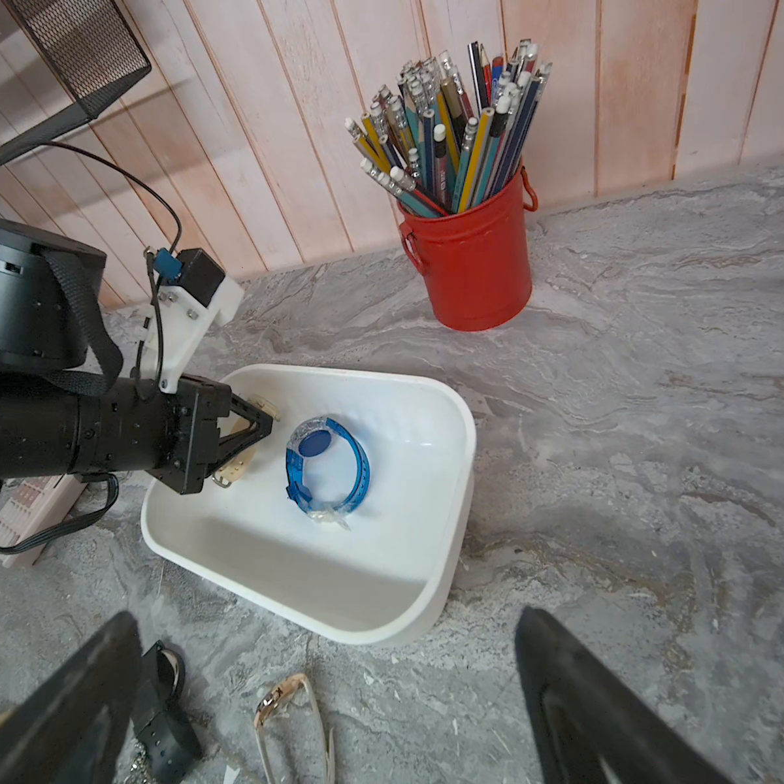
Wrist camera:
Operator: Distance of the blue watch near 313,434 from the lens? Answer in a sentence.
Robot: From the viewpoint of this photo, the blue watch near 313,434 is 367 mm away.
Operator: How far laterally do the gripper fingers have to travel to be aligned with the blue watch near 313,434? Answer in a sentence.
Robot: Laterally, the blue watch near 313,434 lies away from the gripper tips by 20 mm to the left.
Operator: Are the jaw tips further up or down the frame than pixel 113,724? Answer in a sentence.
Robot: The jaw tips are further up in the frame.
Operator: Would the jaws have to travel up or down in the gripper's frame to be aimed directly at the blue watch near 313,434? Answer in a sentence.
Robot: For pointing at the blue watch near 313,434, the required vertical shift in the end effector's frame is down.
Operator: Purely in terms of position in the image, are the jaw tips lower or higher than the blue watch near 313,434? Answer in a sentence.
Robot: In the image, the jaw tips appear lower than the blue watch near 313,434.
